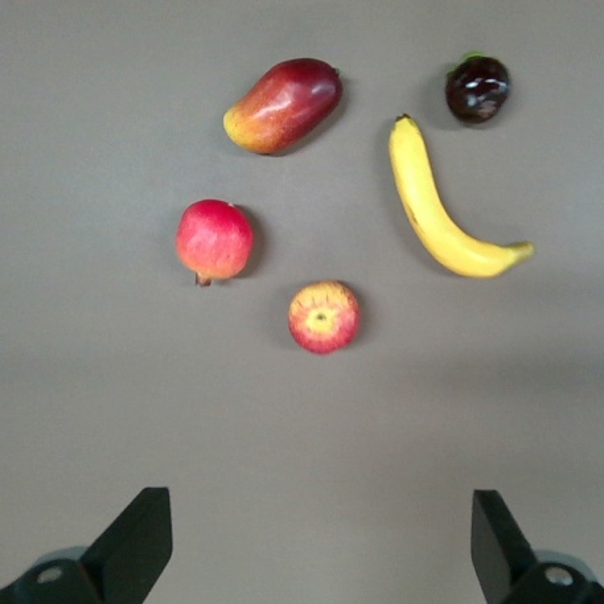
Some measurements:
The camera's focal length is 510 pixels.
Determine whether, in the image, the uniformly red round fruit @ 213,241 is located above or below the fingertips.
Above
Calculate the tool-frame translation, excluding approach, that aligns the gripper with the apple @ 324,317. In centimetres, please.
1.8 to the left, then 3.7 up
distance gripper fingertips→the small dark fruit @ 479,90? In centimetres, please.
43.2
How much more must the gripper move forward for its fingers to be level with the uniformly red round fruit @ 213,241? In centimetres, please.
33.4
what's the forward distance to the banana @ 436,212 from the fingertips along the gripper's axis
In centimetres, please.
35.3
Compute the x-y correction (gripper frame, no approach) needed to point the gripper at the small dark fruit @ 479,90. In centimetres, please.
12.6 to the right, then 24.9 up
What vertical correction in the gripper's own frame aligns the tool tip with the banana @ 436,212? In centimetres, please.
14.1 up
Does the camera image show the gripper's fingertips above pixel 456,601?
Yes
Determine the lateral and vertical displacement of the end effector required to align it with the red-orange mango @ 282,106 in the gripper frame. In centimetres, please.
5.7 to the left, then 23.7 up
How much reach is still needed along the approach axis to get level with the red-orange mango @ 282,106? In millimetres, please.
338
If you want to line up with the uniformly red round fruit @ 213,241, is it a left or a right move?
left
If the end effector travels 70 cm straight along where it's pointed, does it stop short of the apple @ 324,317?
No
